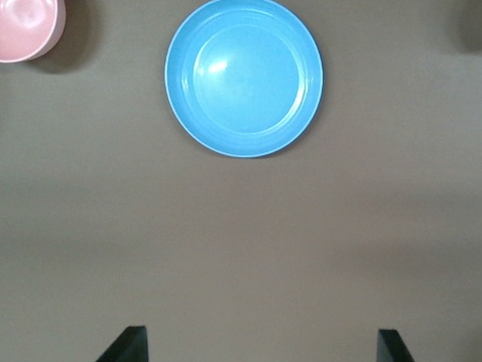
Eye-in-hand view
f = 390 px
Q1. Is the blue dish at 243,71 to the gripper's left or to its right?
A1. left

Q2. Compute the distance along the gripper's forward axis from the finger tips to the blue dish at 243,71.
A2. around 14.4in

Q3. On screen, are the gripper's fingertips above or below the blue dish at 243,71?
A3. below

